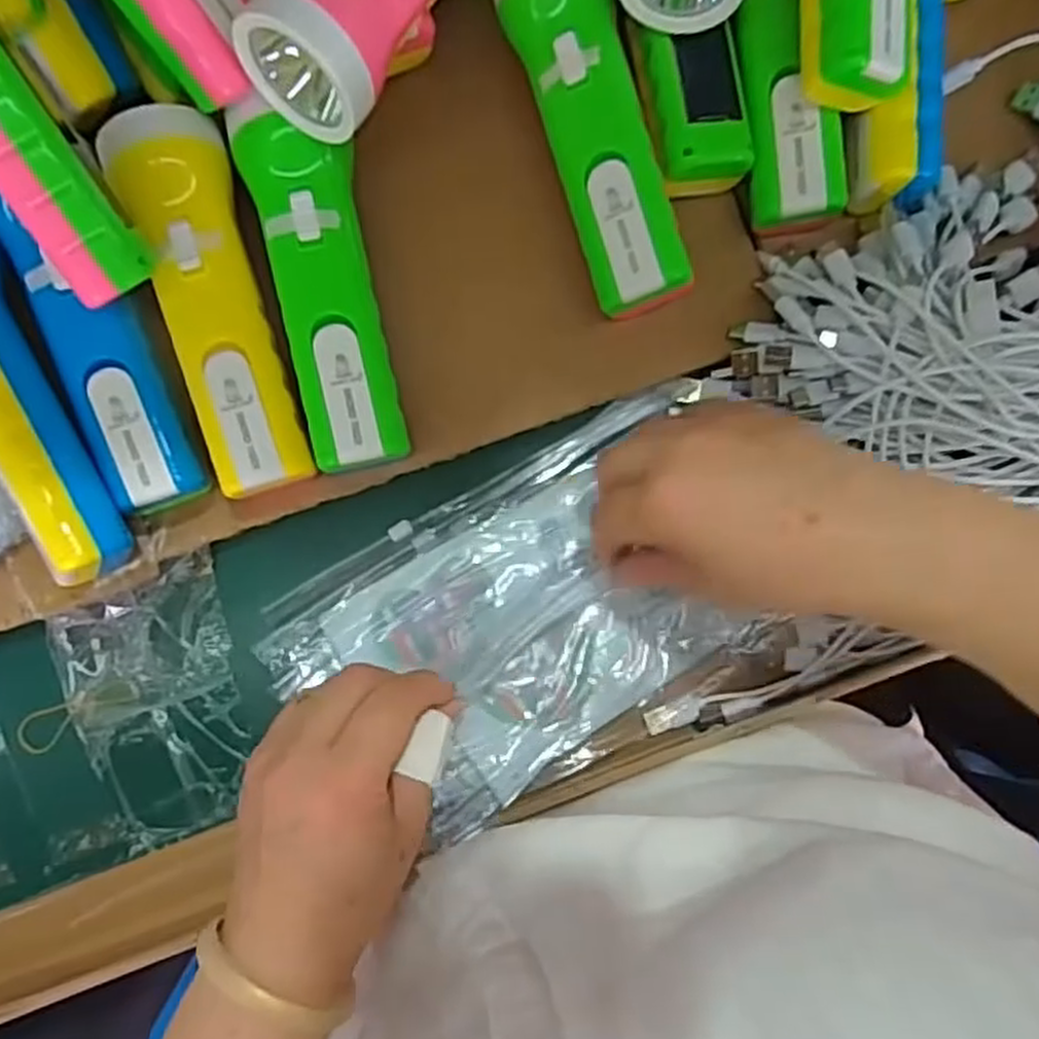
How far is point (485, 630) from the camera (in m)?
0.37
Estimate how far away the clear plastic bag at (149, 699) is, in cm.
40.6
